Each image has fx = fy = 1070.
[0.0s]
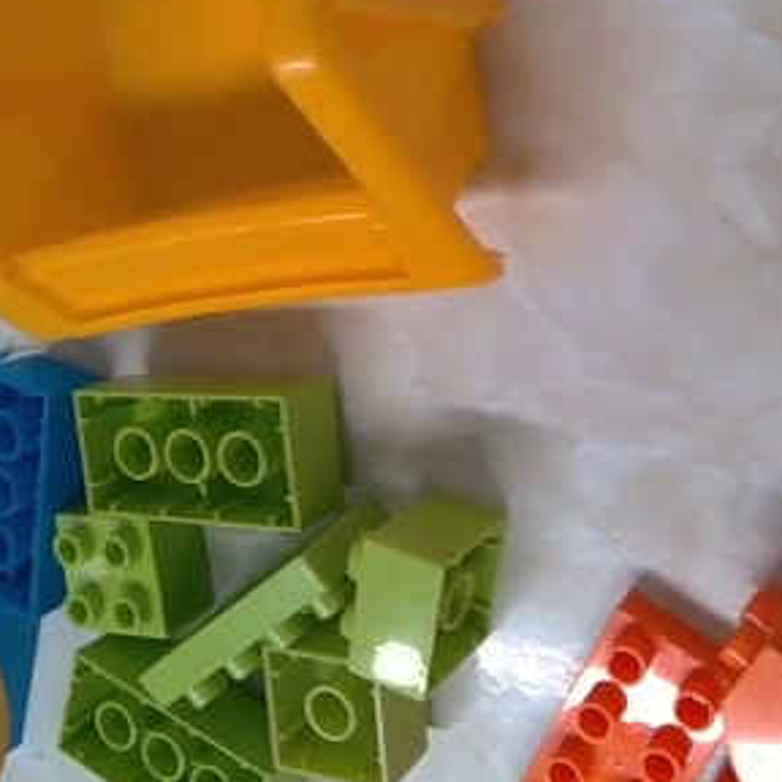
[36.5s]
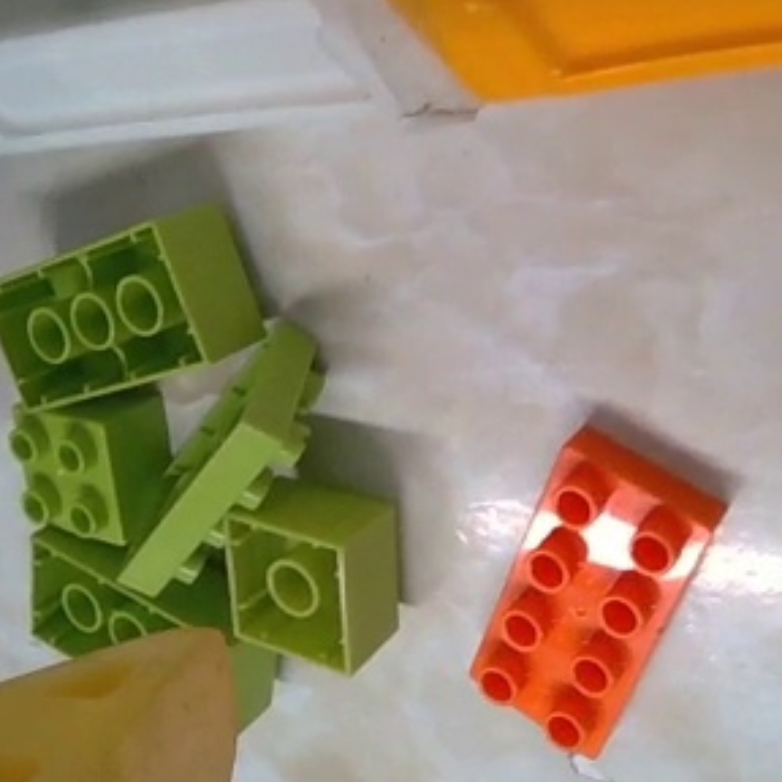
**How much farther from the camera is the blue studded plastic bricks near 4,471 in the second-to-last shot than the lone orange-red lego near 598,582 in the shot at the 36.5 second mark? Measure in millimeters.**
69 mm.

